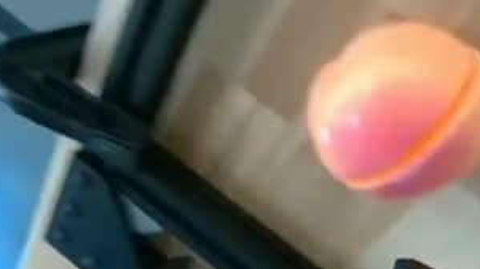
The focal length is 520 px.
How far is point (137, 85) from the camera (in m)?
0.219
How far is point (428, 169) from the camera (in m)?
0.162
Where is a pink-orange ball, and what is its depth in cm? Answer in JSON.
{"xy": [404, 109], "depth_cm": 15.9}
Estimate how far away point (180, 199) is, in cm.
22.5
